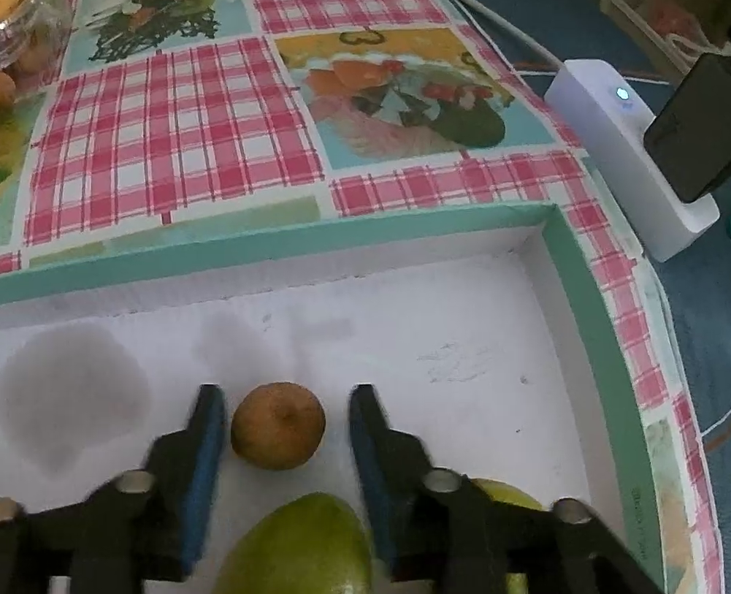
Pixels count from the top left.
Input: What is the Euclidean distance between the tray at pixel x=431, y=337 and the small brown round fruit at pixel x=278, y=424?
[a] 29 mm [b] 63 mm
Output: b
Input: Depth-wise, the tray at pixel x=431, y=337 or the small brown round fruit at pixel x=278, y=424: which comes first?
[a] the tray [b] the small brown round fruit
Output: b
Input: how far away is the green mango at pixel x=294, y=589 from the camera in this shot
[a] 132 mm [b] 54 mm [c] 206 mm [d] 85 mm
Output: d
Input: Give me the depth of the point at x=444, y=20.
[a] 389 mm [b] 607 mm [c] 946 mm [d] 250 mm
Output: d
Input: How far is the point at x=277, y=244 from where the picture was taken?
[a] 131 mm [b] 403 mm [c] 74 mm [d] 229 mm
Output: a
